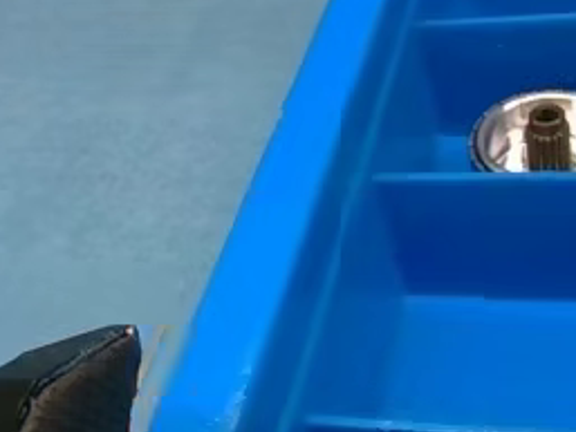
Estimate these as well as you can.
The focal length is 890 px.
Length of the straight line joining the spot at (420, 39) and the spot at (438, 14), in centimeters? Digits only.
1.8

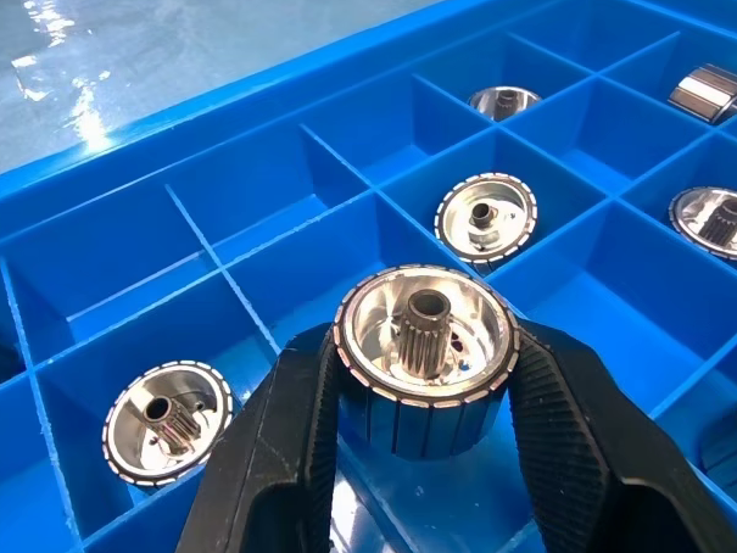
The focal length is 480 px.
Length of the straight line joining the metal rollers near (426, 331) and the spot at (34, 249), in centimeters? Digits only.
12.5

